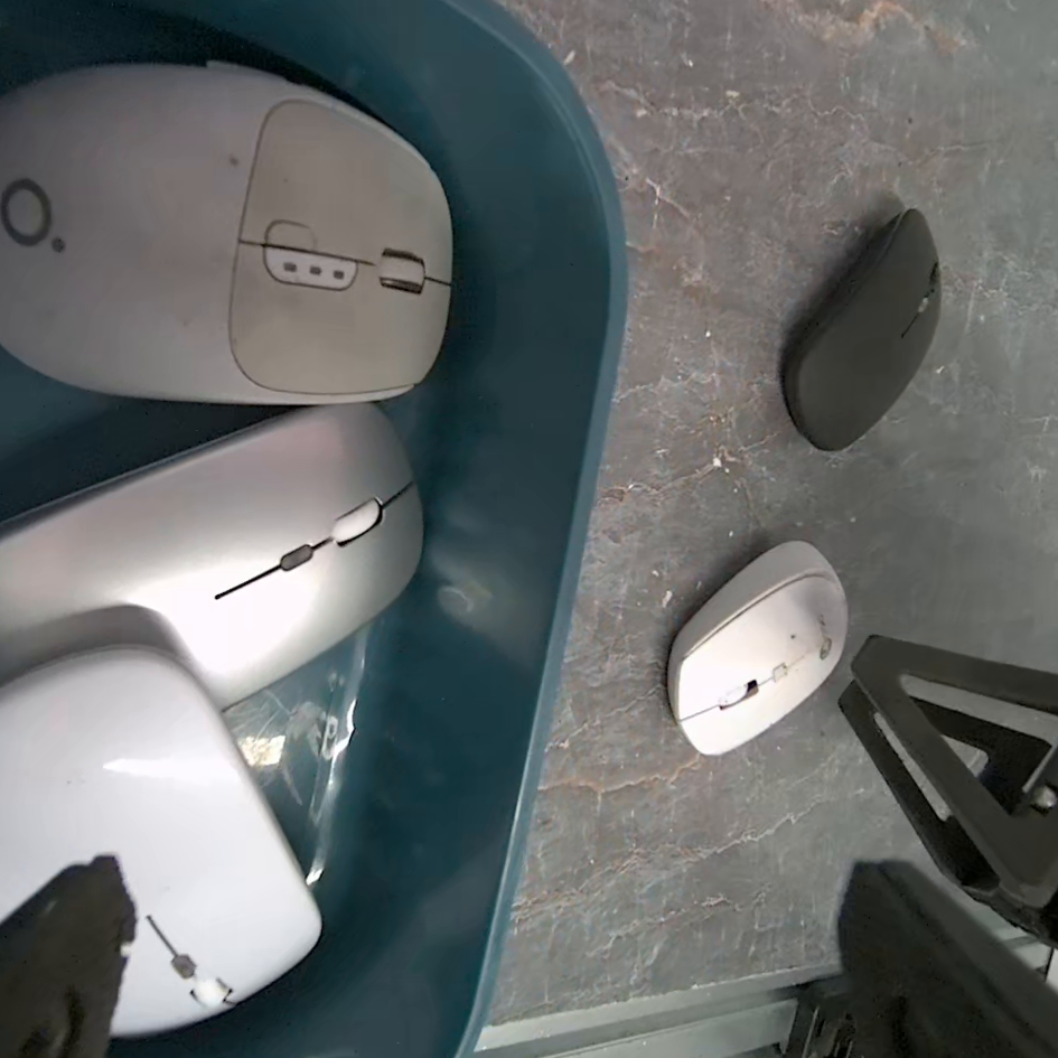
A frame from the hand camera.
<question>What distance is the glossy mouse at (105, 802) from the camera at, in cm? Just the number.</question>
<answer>16</answer>
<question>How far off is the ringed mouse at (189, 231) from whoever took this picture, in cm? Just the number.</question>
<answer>14</answer>
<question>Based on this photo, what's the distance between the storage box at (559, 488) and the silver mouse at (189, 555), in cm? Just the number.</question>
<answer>8</answer>
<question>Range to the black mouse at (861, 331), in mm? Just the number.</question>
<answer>307</answer>
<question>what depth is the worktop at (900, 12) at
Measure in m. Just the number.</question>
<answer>0.32</answer>
